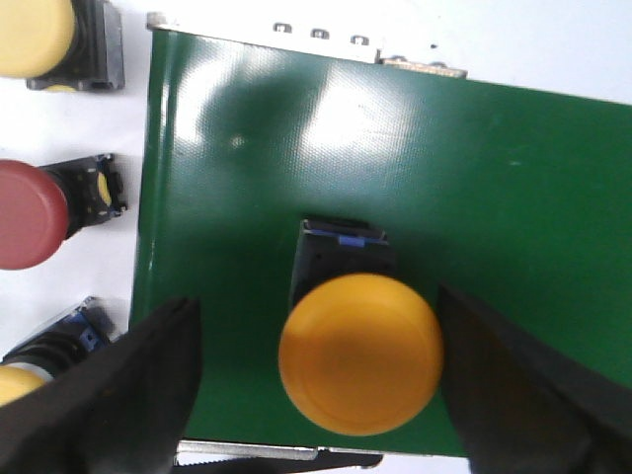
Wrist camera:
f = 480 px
Query: If the yellow button @ 360,350 and the red button @ 34,209 were both pushed rightward across the camera's view, which of the yellow button @ 360,350 or the red button @ 34,209 would be in the lead?
(A) the red button (B) the yellow button
Result: B
Query: Scanning the image like a line of English text, which would you come to first, the red button @ 34,209 or the yellow button @ 360,350?
(A) the yellow button (B) the red button
Result: B
